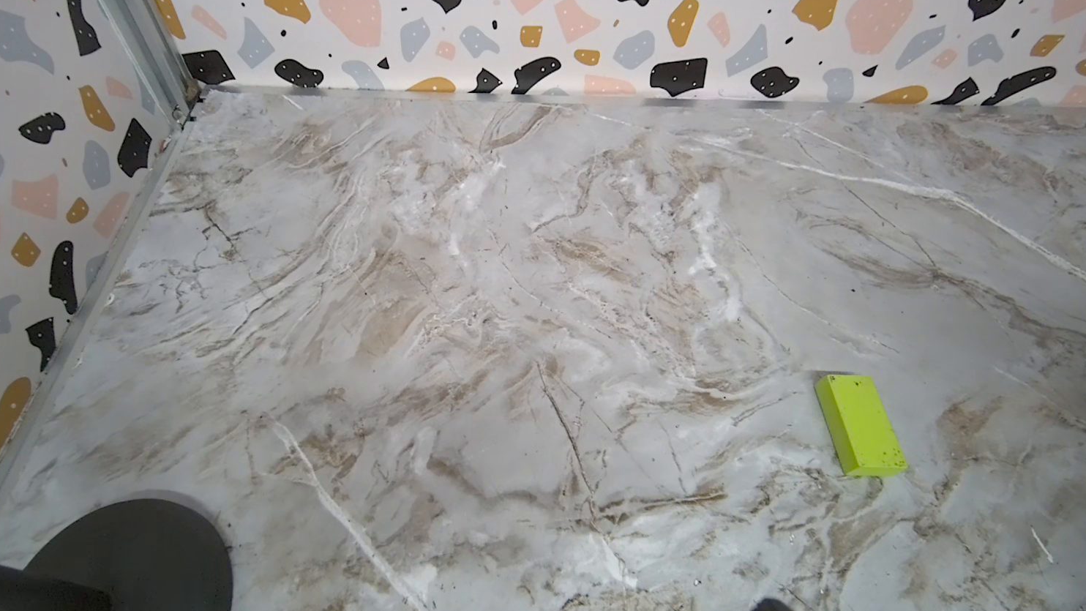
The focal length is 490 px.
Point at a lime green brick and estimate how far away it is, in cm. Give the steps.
Position in the image: (858, 421)
Edge pixels: (832, 436), (887, 415)
Span in pixels = √((887 − 832)² + (436 − 415)²) = 59 px
True span ≈ 3.7 cm
Distance = focal length × true span / span in pixels = 490 × 3.7 / 59 = 30.7 cm
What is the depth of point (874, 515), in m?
0.289
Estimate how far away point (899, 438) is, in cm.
31.3
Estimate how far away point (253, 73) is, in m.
0.488
